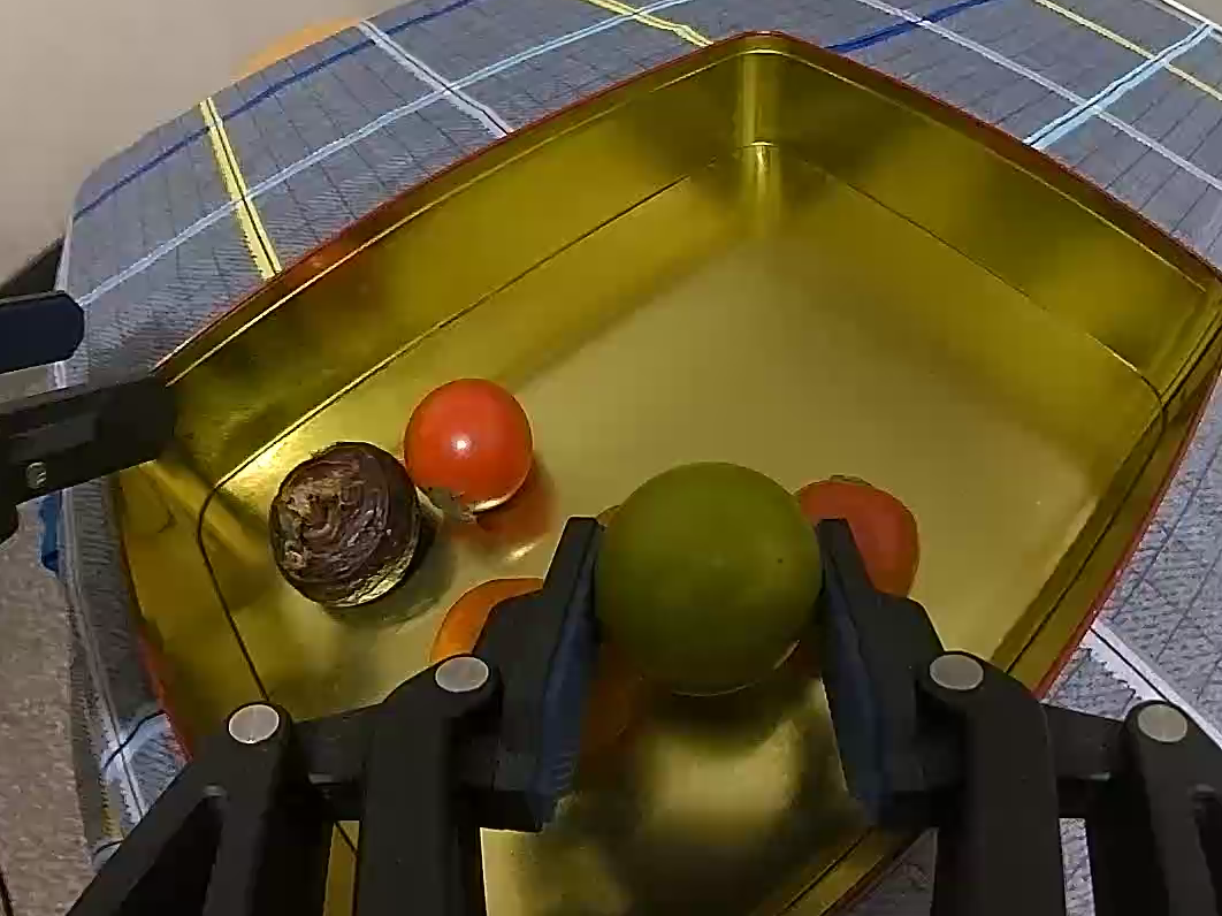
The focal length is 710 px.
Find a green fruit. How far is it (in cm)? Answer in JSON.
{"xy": [705, 580], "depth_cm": 9.2}
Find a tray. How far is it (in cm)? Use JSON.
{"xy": [769, 258], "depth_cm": 21.8}
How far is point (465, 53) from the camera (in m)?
0.33
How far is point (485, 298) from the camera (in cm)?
21.1
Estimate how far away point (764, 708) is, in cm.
13.6
